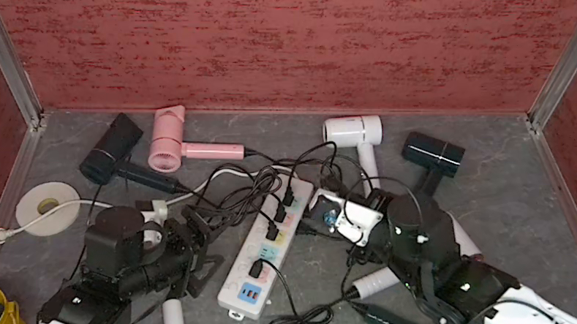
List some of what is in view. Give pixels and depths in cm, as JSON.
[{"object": "black hair dryer", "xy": [99, 165], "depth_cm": 107.1}]
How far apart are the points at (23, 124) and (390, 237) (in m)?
0.973
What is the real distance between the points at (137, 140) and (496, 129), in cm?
80.8
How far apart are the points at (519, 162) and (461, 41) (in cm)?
29.7
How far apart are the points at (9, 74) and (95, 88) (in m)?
0.178
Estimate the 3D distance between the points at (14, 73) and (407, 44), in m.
0.845
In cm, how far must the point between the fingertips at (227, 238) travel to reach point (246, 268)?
17.6
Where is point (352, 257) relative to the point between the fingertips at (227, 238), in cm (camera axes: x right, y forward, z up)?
17.5, -7.2, -1.6
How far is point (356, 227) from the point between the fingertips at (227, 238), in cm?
20.7
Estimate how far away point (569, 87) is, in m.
1.163
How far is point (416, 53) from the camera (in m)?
1.124
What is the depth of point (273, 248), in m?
0.978
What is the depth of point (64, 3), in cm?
104.1
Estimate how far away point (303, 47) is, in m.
1.115
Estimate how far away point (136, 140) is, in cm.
115.0
